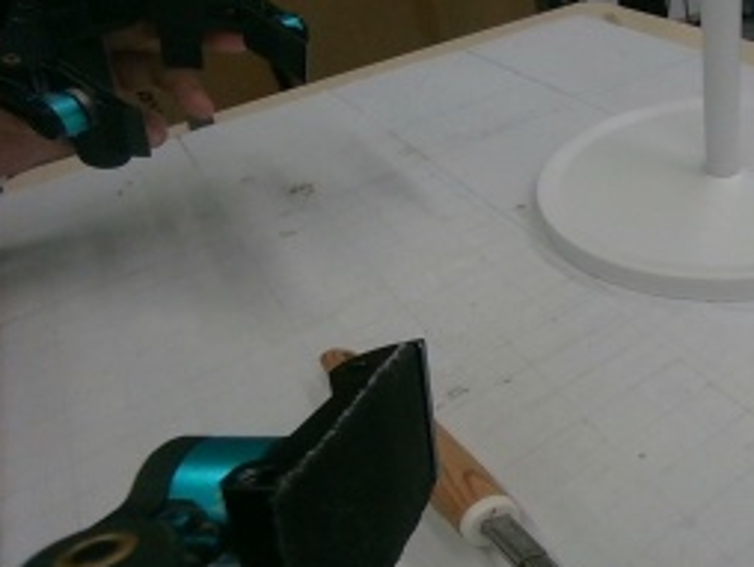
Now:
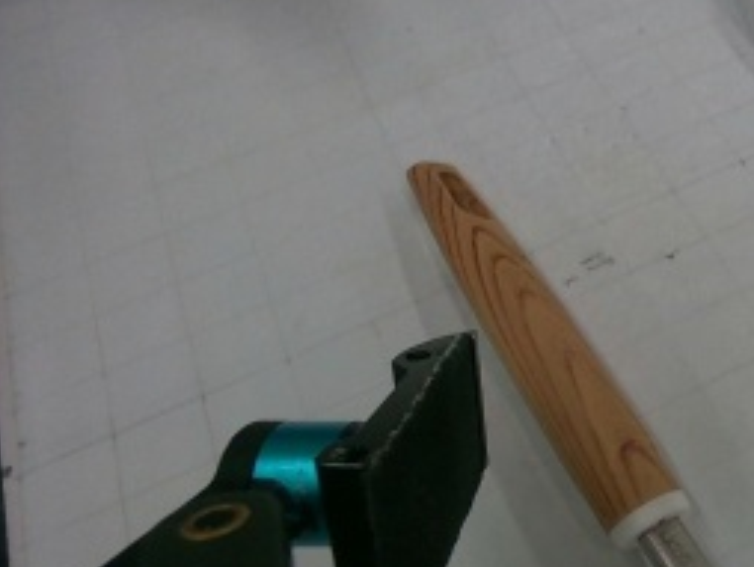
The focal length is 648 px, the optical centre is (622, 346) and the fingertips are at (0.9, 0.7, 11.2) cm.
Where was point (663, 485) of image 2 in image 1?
[493, 491]
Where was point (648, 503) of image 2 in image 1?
[482, 500]
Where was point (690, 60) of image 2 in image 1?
[516, 270]
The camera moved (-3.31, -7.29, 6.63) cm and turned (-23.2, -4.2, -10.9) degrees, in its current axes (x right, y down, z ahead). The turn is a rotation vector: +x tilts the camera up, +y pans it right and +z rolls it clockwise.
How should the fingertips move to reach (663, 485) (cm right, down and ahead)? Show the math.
In image 1: (493, 491)
Lens distortion: small
Corrected for the turn = (493, 491) rotated by (23.2, 4.2, 10.9) degrees = (543, 204)
Parallax in y = 204 - 485 = -281 px
Pixels from centre = 204 - 346 = -142 px
Depth = (focal length · move down - pixels from centre · move ahead) / parallax = (648 · (-7.29) - (-142) · 6.63) / (-281) = (-4723.92 - (-941.46)) / (-281) = -3782.46 / (-281) = 13.5 cm
Right of the camera = (x - centre x) · depth / focal length = (663 - 622) · 13.5 / 648 = 0.9 cm
Down from the camera = (y - centre y) · depth / focal length = (485 - 346) · 13.5 / 648 = 2.9 cm
From the fingertips = (right, down, depth) - fingertips = (0.9, 2.9, 13.5) - (0.9, 0.7, 11.2) = (0.0, 2.2, 2.3) cm
Between the fingers? no
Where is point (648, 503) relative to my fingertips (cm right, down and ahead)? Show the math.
In image 1: (482, 500)
Lens distortion: small
Corrected for the turn = (482, 500) rotated by (23.2, 4.2, 10.9) degrees = (531, 211)
Parallax in y = 211 - 503 = -292 px
Pixels from centre = 211 - 346 = -135 px
Depth = (focal length · move down - pixels from centre · move ahead) / parallax = (648 · (-7.29) - (-135) · 6.63) / (-292) = (-4723.92 - (-895.05)) / (-292) = -3828.87 / (-292) = 13.1 cm
Right of the camera = (x - centre x) · depth / focal length = (648 - 622) · 13.1 / 648 = 0.5 cm
Down from the camera = (y - centre y) · depth / focal length = (503 - 346) · 13.1 / 648 = 3.2 cm
From the fingertips = (right, down, depth) - fingertips = (0.5, 3.2, 13.1) - (0.9, 0.7, 11.2) = (-0.4, 2.5, 1.9) cm
Between the fingers? no
